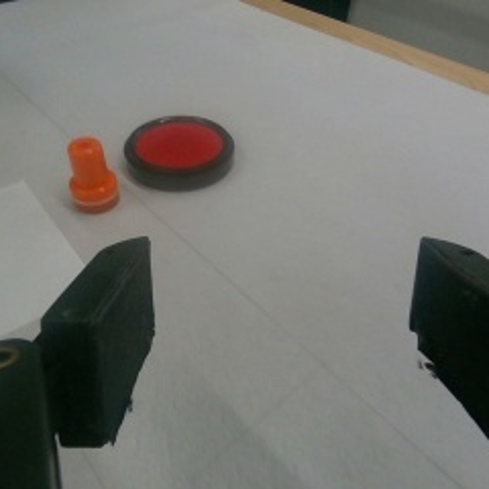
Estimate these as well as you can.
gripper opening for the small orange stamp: 22 millimetres
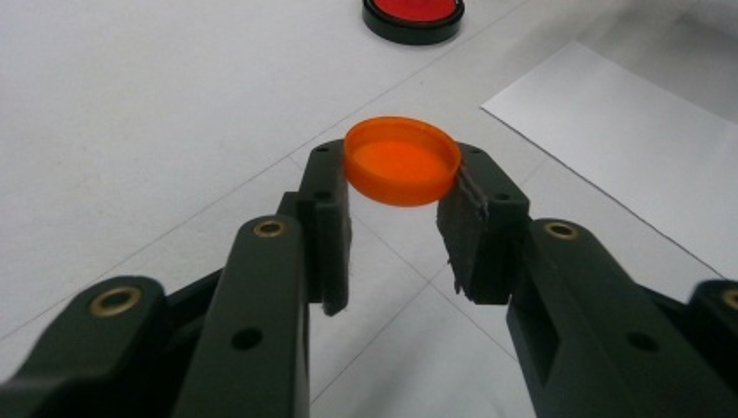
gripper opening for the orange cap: 31 millimetres
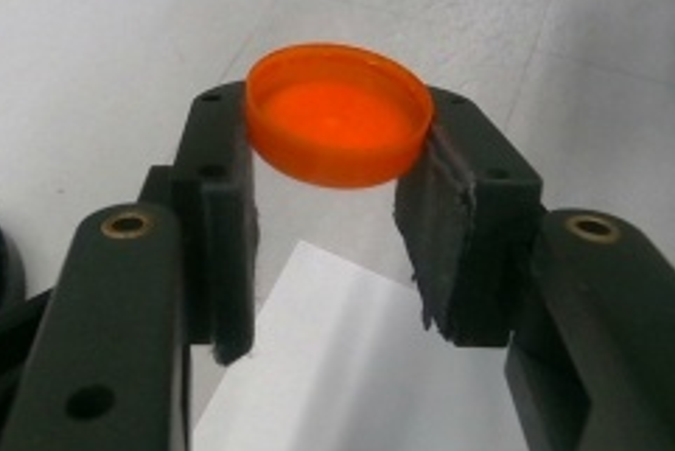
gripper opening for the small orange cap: 31 millimetres
